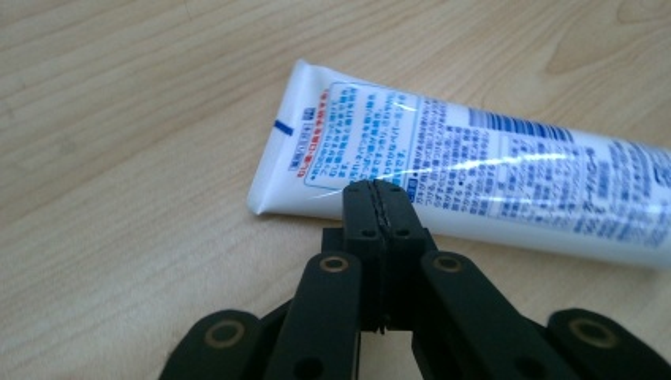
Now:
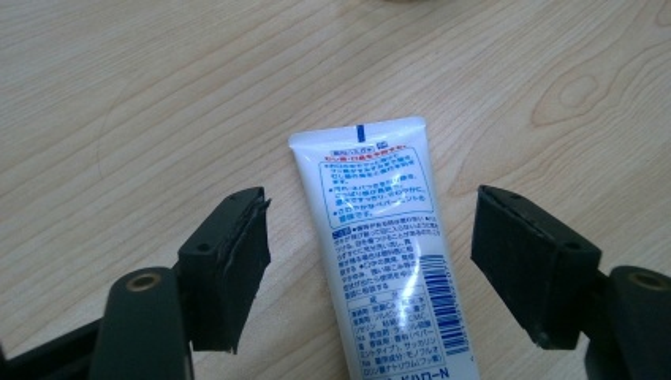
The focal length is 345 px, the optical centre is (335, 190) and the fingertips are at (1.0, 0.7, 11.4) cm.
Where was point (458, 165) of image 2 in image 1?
[553, 48]
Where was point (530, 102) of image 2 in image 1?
[614, 3]
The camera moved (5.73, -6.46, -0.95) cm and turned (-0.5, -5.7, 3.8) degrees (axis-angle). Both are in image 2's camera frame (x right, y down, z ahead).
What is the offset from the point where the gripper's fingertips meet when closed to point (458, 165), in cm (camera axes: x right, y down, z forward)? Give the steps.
In image 1: (553, 48)
Lens distortion: small
Without the rotation = (553, 48) rotated by (0.5, 5.7, -3.8) degrees = (594, 18)
Parallax in y = 18 − 165 = -147 px
Pixels from centre = 18 − 190 = -172 px
Depth = (focal length × move down − pixels from centre × move ahead) / parallax = (345 × (-6.46) − (-172) × (-0.95)) / (-147) = (-2228.7 − 163.4) / (-147) = -2392.1 / (-147) = 16.3 cm
Right of the camera = (x − centre x) × depth / focal length = (458 − 335) × 16.3 / 345 = 5.8 cm
Down from the camera = (y − centre y) × depth / focal length = (165 − 190) × 16.3 / 345 = -1.2 cm
Offset = (right, down, depth) − fingertips = (5.8, -1.2, 16.3) − (1.0, 0.7, 11.4) = (4.8, -1.9, 4.9) cm
Between the fingers? no
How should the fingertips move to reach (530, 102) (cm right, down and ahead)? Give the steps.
In image 1: (614, 3)
Lens distortion: small
Without the rotation = (614, 3) rotated by (0.5, 5.7, -3.8) degrees = (663, -39)
Parallax in y = -39 − 102 = -141 px
Pixels from centre = -39 − 190 = -229 px
Depth = (focal length × move down − pixels from centre × move ahead) / parallax = (345 × (-6.46) − (-229) × (-0.95)) / (-141) = (-2228.7 − 217.55) / (-141) = -2446.25 / (-141) = 17.3 cm
Right of the camera = (x − centre x) × depth / focal length = (530 − 335) × 17.3 / 345 = 9.8 cm
Down from the camera = (y − centre y) × depth / focal length = (102 − 190) × 17.3 / 345 = -4.4 cm
Offset = (right, down, depth) − fingertips = (9.8, -4.4, 17.3) − (1.0, 0.7, 11.4) = (8.8, -5.1, 5.9) cm
Between the fingers? no
